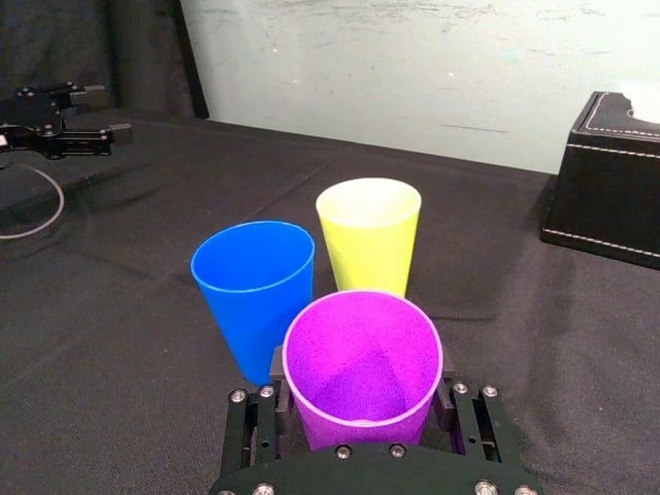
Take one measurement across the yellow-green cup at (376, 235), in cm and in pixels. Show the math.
Actual span ≈ 5.6 cm
Edges: (322, 229), (415, 240)
Apparent span = √((415 - 322)² + (240 - 229)²) = 94 px
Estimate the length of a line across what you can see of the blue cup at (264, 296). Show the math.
Actual span ≈ 5.6 cm
Edges: (215, 322), (313, 272)
Apparent span = √((313 - 215)² + (322 - 272)²) = 110 px
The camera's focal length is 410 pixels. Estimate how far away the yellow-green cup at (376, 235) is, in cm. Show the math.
Distance from the camera = focal length · actual span / apparent span = 410 · 5.6 / 94 = 24.4 cm
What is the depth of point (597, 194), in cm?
29.9
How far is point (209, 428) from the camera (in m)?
0.217
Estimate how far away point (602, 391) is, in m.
0.221
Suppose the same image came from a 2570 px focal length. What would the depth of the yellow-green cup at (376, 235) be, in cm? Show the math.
Distance from the camera = focal length · actual span / apparent span = 2570 · 5.6 / 94 = 153.1 cm
